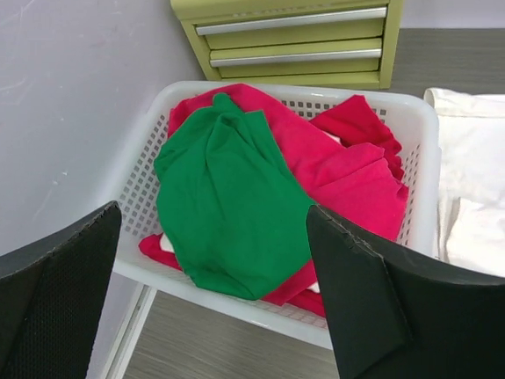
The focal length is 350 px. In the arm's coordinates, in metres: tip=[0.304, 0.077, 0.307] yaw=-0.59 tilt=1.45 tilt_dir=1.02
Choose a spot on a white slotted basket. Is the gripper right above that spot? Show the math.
White slotted basket: pixel (412, 120)
Spot straight below the gripper: (284, 308)
Offset right in the picture ≈ 0.155 m
Offset up in the picture ≈ 0.170 m
Picture right, in the arm's axes = (cos(yaw), sin(yaw)) = (cos(-0.59), sin(-0.59)) = (0.831, -0.556)
Picture up, in the arm's axes = (-sin(yaw), cos(yaw)) = (0.556, 0.831)
Move = offset right · picture right + offset up · picture up = 0.155 · (0.831, -0.556) + 0.170 · (0.556, 0.831) = (0.223, 0.055) m
New position = tip + move = (0.304, 0.077) + (0.223, 0.055) = (0.527, 0.132) m
Distance to move = √(0.223² + 0.055²) = 0.230 m
Lined up (within 0.02 m)? 0.230 ≥ 0.02, so no
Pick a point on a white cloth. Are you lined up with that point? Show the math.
White cloth: pixel (472, 120)
Spot straight below the gripper: (284, 308)
Offset right in the picture ≈ 0.254 m
Offset up in the picture ≈ 0.218 m
Picture right, in the arm's axes = (cos(yaw), sin(yaw)) = (cos(-0.59), sin(-0.59)) = (0.831, -0.556)
Picture up, in the arm's axes = (-sin(yaw), cos(yaw)) = (0.556, 0.831)
Move = offset right · picture right + offset up · picture up = 0.254 · (0.831, -0.556) + 0.218 · (0.556, 0.831) = (0.332, 0.040) m
New position = tip + move = (0.304, 0.077) + (0.332, 0.040) = (0.636, 0.117) m
Distance to move = √(0.332² + 0.040²) = 0.334 m
Lined up (within 0.02 m)? 0.334 ≥ 0.02, so no
